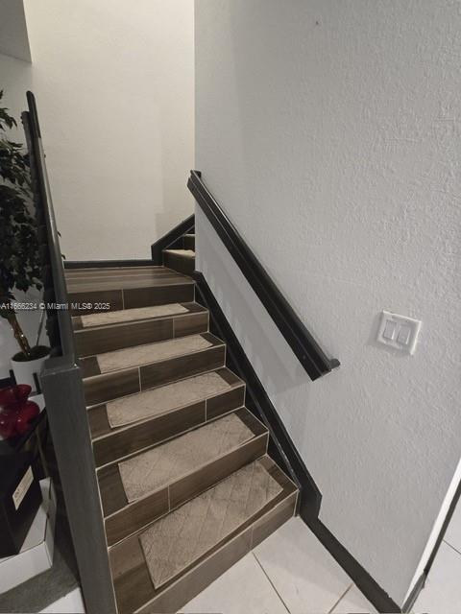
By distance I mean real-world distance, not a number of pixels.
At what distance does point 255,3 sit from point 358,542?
2.40 meters

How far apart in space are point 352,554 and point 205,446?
0.76 m

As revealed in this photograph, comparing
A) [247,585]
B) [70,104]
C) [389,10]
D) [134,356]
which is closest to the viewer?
[389,10]

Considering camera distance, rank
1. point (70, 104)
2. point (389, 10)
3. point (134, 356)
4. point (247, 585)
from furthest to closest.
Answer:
point (70, 104) > point (134, 356) > point (247, 585) > point (389, 10)

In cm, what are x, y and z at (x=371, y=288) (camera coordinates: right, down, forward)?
(48, -6, 89)

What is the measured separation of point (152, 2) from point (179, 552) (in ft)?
12.2

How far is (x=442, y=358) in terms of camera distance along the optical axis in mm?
748

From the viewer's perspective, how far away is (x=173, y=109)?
8.21 ft

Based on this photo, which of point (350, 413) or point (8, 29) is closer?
point (350, 413)

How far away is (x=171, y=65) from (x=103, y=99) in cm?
74

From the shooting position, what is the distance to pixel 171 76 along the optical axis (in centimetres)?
241

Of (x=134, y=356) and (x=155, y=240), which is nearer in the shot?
(x=134, y=356)

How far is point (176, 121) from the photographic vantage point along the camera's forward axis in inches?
100

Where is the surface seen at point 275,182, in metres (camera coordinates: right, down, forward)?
(0.21, -0.58, 1.21)

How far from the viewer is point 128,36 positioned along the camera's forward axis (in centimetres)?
215

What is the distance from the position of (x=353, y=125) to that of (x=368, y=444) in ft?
3.73

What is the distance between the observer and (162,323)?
1656mm

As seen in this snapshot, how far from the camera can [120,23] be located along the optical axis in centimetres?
210

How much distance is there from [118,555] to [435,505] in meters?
1.13

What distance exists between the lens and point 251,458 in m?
1.40

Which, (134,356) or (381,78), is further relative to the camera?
(134,356)

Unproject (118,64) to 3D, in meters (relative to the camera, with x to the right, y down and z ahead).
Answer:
(-0.93, -2.02, 2.16)

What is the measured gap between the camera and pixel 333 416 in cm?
108
